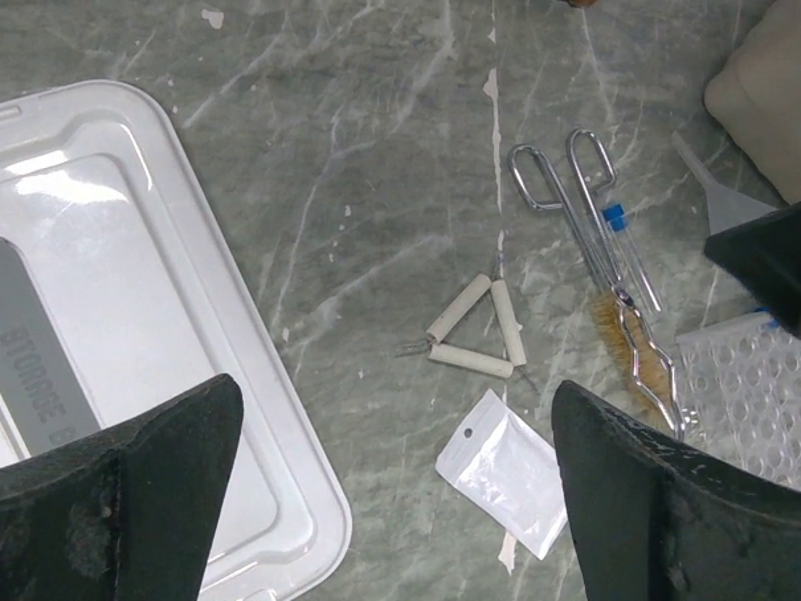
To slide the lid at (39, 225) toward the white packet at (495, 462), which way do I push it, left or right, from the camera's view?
right
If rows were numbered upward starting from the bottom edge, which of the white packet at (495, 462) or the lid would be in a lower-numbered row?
the white packet
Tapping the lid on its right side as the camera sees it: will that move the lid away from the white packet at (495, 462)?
yes
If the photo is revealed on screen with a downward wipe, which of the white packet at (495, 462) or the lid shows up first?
the lid
